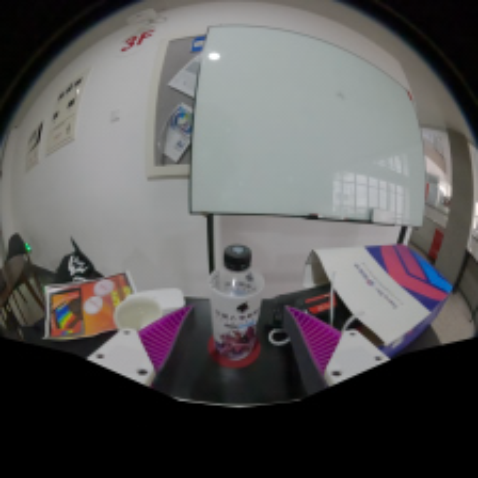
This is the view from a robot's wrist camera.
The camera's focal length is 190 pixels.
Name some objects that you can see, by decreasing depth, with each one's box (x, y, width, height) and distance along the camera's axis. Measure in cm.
red round coaster: [207, 337, 53, 32]; 26.2 cm
white cup: [113, 294, 49, 37]; 24.7 cm
clear plastic bottle: [209, 245, 56, 116]; 19.4 cm

